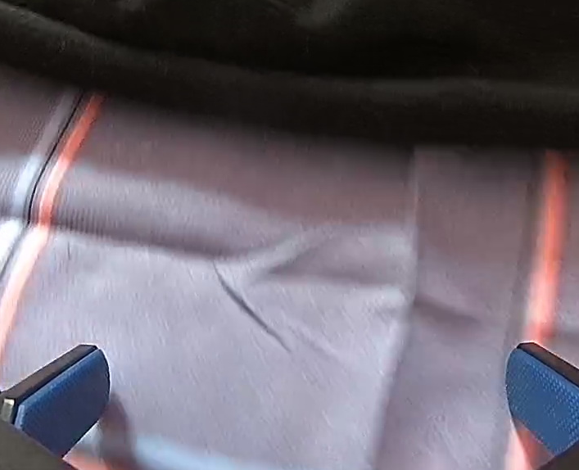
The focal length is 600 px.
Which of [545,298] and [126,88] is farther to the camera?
[126,88]

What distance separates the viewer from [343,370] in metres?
0.149

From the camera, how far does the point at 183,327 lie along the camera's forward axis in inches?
6.20

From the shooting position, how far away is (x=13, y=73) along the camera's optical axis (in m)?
0.190

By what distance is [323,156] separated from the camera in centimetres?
16.6

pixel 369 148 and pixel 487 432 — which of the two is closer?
pixel 487 432

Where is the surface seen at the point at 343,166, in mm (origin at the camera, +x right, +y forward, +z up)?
(15, 164, 18)

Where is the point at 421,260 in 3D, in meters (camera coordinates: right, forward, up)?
(0.034, 0.154, -0.007)

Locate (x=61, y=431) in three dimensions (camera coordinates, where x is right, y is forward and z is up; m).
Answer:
(-0.042, 0.104, -0.037)

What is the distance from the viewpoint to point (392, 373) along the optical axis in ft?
0.484

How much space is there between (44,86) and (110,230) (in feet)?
0.196

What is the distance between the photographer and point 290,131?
16.9 cm

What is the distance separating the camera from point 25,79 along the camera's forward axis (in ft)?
0.620

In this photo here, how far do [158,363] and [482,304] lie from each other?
8.5 centimetres

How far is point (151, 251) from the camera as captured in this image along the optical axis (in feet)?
0.541

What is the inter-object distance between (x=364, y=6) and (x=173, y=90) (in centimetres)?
5.8

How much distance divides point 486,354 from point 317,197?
6.0 cm

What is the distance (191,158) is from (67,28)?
56 mm

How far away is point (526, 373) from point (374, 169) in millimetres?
71

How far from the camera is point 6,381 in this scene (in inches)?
6.10
